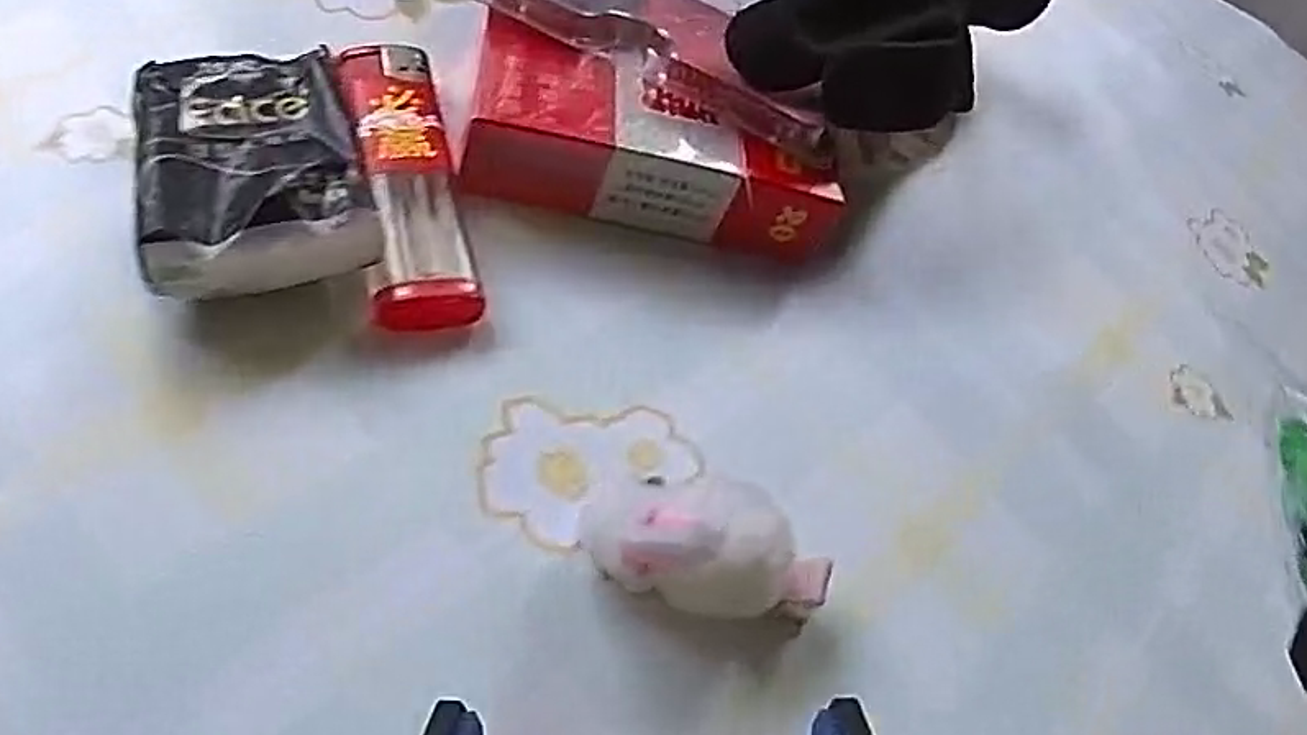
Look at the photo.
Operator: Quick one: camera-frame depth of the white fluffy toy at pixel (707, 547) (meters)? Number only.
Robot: 0.165
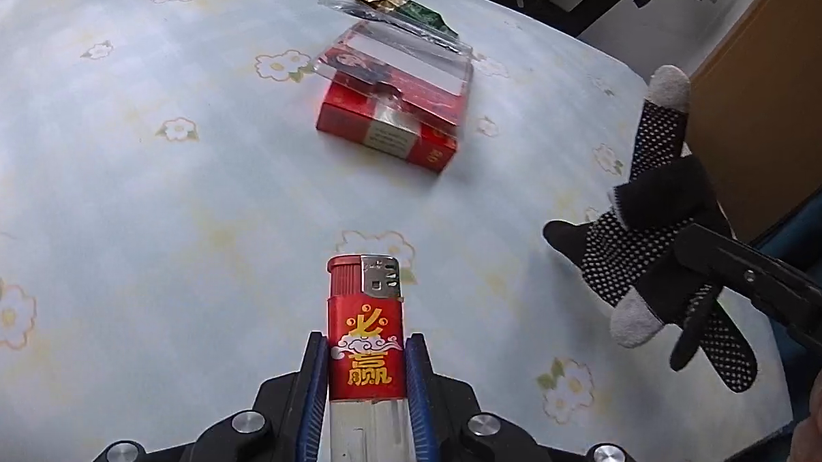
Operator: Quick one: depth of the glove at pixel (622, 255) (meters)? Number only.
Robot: 0.173
